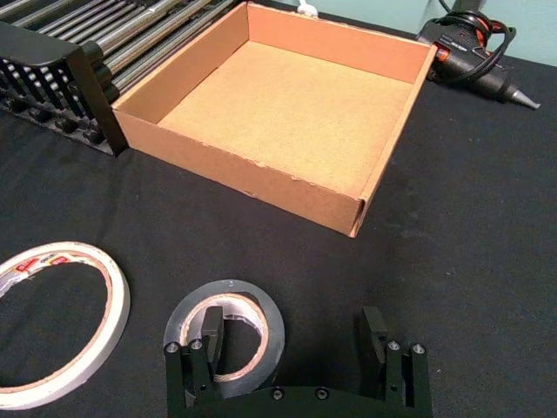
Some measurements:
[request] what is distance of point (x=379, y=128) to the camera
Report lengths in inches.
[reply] 11.5 in.
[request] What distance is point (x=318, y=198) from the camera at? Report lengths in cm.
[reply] 21.5 cm.
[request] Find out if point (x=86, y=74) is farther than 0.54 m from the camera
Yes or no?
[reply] No.
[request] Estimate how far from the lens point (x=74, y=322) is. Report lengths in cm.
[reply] 19.6 cm.
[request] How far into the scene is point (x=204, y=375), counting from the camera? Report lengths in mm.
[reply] 143 mm.
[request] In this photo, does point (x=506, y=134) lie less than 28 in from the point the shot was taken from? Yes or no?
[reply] Yes.
